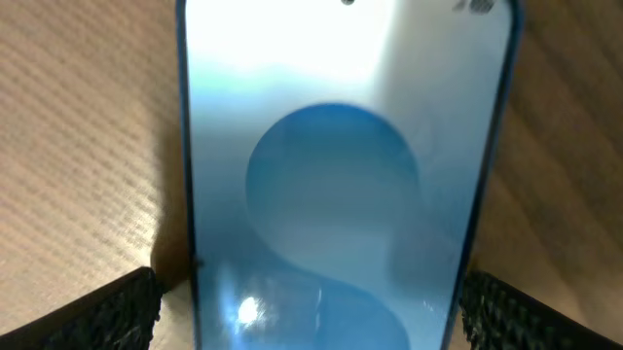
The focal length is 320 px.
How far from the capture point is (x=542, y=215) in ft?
0.295

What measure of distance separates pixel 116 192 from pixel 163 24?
0.049 meters

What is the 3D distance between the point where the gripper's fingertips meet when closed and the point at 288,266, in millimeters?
9

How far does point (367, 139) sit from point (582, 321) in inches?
3.61

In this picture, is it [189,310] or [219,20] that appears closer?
[219,20]

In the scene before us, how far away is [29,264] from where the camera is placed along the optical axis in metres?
0.099

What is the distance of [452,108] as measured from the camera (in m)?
0.082

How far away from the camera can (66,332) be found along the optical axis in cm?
6.2

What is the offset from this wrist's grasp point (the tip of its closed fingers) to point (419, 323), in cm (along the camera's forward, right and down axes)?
(0.5, 3.5, 1.4)

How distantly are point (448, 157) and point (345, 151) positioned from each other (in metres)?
0.028

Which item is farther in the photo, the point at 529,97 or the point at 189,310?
the point at 189,310

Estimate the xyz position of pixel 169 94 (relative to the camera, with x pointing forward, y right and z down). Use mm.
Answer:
(83, -38, -21)

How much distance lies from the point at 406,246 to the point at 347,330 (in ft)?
0.113

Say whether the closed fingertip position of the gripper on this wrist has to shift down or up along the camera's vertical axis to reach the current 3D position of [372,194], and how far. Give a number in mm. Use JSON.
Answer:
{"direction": "up", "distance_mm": 28}

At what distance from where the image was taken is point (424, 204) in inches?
3.51

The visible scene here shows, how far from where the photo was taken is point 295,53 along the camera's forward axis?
0.079 meters

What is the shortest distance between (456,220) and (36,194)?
0.123 meters

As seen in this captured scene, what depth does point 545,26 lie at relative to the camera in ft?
0.251

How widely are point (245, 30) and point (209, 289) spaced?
76 mm

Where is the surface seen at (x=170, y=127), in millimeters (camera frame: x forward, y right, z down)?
(85, -39, -13)

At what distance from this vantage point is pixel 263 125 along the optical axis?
84 millimetres

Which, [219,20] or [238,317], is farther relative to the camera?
[238,317]

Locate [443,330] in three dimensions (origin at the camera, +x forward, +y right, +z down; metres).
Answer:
(0.101, 0.042, 0.050)

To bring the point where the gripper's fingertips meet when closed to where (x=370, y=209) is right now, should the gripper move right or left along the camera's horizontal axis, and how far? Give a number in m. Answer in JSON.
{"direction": "right", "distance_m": 0.017}

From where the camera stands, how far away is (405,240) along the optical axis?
0.092 metres
